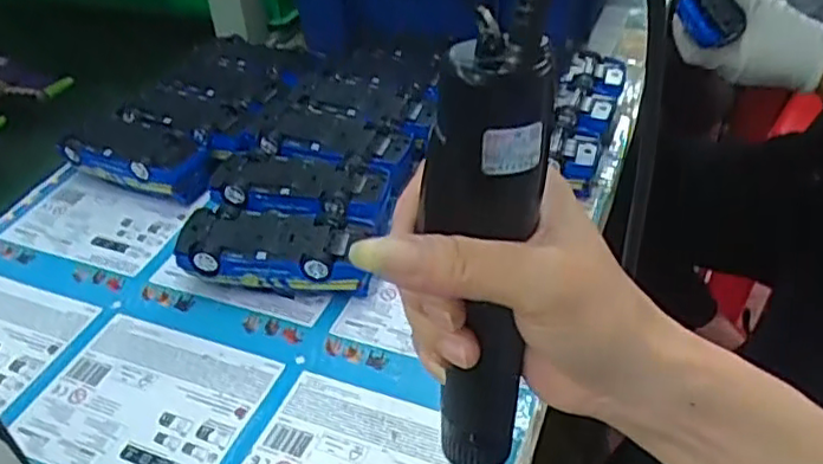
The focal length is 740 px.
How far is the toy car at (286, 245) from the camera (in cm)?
50.1
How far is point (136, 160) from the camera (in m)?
0.582
